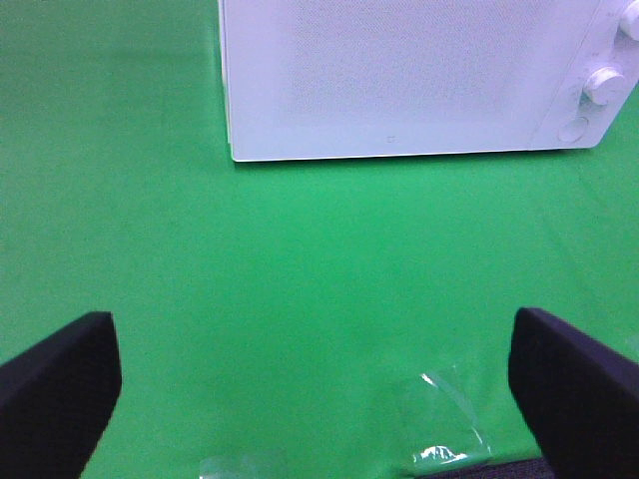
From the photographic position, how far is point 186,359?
0.387 metres

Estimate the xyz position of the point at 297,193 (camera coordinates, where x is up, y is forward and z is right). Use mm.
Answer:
(26, 515, -22)

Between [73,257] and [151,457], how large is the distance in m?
0.193

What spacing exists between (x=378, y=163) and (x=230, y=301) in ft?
0.790

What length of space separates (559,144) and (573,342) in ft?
1.822

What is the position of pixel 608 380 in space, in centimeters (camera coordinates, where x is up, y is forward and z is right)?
(-2.8, 8.6, 5.0)

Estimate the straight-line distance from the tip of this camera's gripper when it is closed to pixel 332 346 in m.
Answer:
0.292

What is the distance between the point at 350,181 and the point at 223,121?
0.171 m

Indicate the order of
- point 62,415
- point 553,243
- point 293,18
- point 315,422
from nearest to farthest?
point 62,415
point 315,422
point 293,18
point 553,243

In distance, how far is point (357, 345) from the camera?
0.405 m

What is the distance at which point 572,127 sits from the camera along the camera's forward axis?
0.571 meters

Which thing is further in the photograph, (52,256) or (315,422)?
(52,256)

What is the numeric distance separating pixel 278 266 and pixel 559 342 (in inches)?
14.20

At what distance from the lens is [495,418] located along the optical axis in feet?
1.232

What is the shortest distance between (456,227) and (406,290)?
0.102 meters

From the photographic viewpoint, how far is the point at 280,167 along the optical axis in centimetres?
54.0

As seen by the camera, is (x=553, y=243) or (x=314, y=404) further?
(x=553, y=243)

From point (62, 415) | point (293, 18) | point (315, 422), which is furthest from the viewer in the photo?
point (293, 18)

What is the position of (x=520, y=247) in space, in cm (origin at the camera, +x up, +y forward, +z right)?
(-3.0, 49.3, 20.2)

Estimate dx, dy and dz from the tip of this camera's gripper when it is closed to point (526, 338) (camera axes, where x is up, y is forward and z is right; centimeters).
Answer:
(0.4, -0.7, 4.8)

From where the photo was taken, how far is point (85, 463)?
0.347ft

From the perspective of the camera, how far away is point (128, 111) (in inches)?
22.84

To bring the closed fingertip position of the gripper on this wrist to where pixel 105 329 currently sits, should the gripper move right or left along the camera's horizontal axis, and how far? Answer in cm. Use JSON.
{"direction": "left", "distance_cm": 4.8}

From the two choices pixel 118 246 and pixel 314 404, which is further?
pixel 118 246

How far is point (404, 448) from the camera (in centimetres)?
35.5

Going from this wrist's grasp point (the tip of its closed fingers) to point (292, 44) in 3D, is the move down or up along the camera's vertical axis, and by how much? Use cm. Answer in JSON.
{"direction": "up", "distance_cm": 18.6}

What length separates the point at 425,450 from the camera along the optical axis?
35.6 cm
